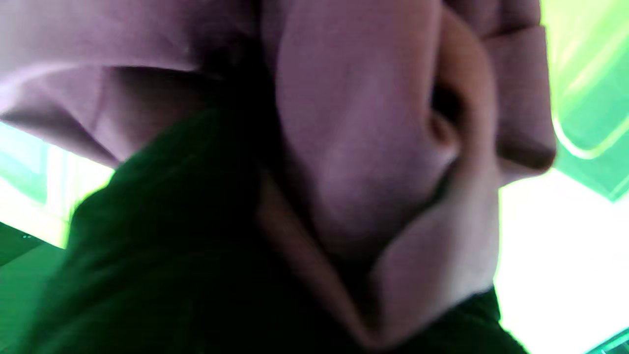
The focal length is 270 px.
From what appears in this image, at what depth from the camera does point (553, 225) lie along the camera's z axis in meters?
0.520

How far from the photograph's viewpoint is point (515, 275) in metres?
0.568

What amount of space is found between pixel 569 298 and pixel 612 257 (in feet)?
0.383

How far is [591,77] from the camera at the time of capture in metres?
0.430

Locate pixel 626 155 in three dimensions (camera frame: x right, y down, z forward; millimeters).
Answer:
(541, -30, 457)

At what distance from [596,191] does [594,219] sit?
0.182 ft

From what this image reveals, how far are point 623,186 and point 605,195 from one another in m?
0.031

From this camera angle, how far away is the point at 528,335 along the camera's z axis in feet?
1.998

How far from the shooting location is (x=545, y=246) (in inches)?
21.07

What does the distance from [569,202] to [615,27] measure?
0.297 m

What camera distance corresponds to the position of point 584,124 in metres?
0.455

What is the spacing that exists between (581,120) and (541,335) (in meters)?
0.487

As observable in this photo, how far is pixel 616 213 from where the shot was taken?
0.486 meters

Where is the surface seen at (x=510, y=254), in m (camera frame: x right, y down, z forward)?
(0.405, 0.170, 0.557)

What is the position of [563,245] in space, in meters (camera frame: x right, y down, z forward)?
(0.489, 0.143, 0.526)

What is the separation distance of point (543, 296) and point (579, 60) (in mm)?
475

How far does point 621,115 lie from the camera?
1.438 ft

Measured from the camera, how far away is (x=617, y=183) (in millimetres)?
473
